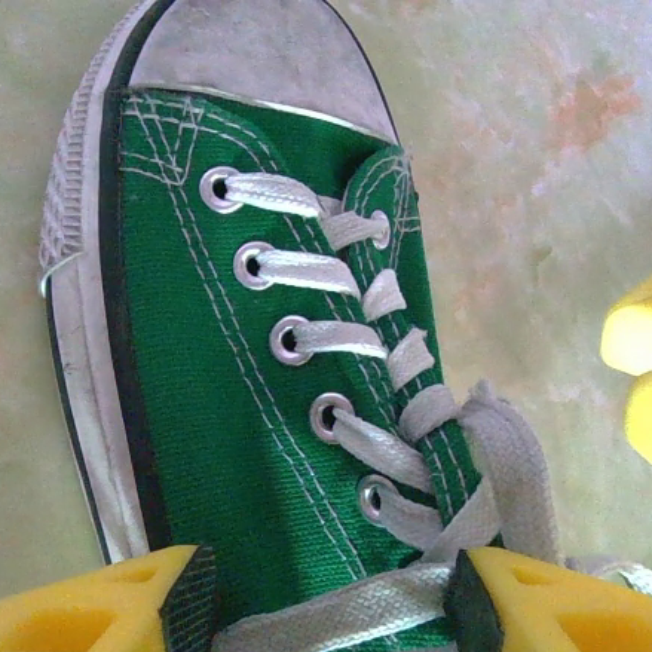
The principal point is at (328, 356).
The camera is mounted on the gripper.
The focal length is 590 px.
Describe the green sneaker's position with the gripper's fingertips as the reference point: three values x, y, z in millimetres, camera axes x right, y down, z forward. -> -13, -20, 11
